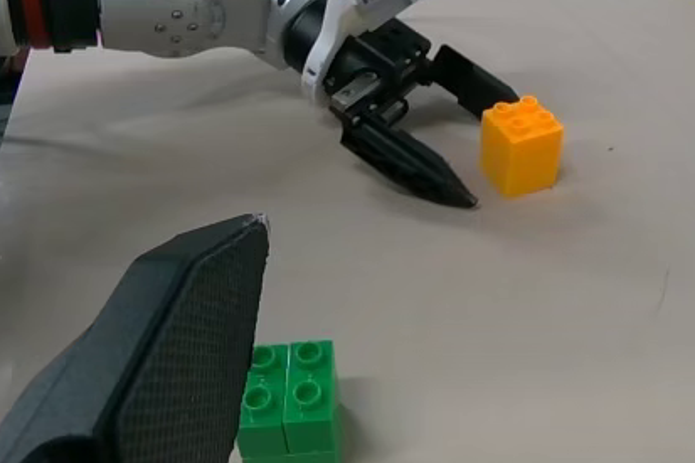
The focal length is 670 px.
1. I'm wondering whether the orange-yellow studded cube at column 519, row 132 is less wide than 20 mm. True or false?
False
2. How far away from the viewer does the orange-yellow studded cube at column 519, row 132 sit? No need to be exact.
~13 in
